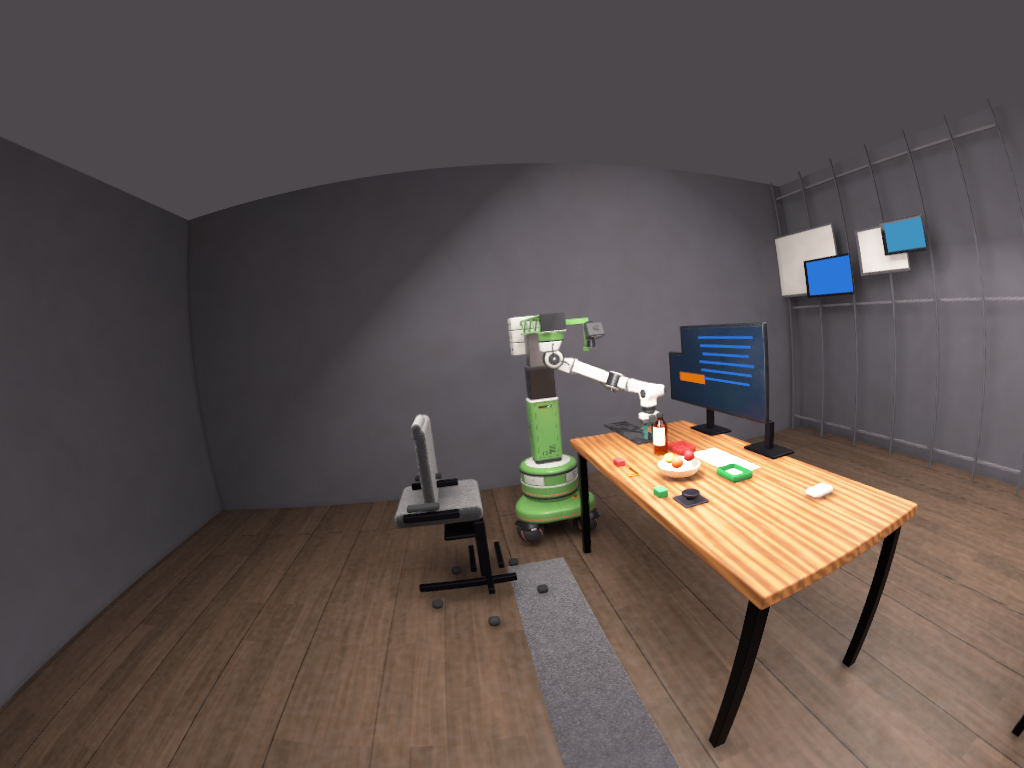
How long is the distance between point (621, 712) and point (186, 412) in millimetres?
4031

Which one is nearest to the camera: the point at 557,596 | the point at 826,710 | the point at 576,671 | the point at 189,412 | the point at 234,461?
the point at 826,710

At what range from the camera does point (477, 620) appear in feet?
5.86

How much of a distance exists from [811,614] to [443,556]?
7.181ft

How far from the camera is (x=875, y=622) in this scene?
106.8 centimetres

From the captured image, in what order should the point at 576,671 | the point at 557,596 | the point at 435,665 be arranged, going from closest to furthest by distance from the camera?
the point at 576,671, the point at 435,665, the point at 557,596

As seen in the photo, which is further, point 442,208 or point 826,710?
point 442,208

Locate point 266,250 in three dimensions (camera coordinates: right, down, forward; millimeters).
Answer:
(-2278, -1239, 3139)

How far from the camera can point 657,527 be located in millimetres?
2526

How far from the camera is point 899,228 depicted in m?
2.11

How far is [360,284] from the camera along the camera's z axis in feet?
10.87

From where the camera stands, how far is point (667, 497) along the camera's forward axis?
135.4cm

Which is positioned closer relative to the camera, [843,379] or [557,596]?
[557,596]

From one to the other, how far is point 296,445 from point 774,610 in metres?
3.81

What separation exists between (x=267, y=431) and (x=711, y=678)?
3821 mm

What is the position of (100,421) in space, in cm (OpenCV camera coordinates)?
(-290.9, 26.5, 179.0)

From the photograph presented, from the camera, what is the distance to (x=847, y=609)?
1233 millimetres

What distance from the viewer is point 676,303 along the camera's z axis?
3751 mm

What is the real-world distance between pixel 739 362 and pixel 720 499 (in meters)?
0.80

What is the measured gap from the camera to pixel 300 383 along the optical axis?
331.7 centimetres

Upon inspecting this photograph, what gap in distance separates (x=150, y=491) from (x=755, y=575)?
12.496ft

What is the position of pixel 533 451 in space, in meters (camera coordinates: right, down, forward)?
(0.144, 0.453, 2.686)

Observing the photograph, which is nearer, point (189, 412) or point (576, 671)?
point (576, 671)
